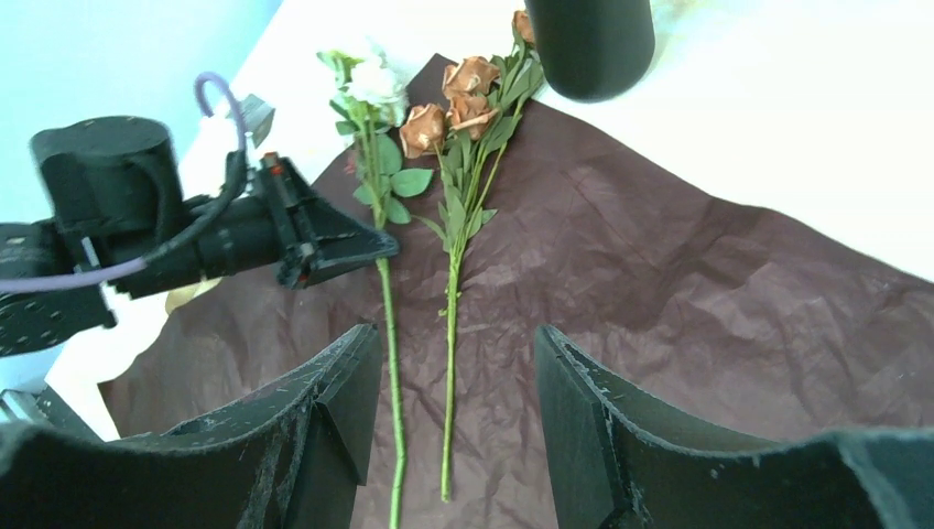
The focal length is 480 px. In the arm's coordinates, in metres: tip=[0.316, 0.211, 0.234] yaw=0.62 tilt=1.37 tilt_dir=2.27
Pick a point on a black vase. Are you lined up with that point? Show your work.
Black vase: pixel (595, 33)
Going straight down, the gripper lands at: (583, 433)
Error right in the image ≈ 0.057 m
Error up in the image ≈ 0.283 m
Image right, in the arm's axes = (cos(yaw), sin(yaw)) = (cos(0.62), sin(0.62)) = (0.814, 0.581)
Image up, in the arm's axes = (-sin(yaw), cos(yaw)) = (-0.581, 0.814)
Move = error right · image right + error up · image up = 0.057 · (0.814, 0.581) + 0.283 · (-0.581, 0.814) = (-0.118, 0.263) m
New position = tip + move = (0.316, 0.211) + (-0.118, 0.263) = (0.198, 0.474) m
Distance to move = √((-0.118)² + 0.263²) = 0.288 m
Lined up (within 0.02 m)? 0.288 ≥ 0.02, so no
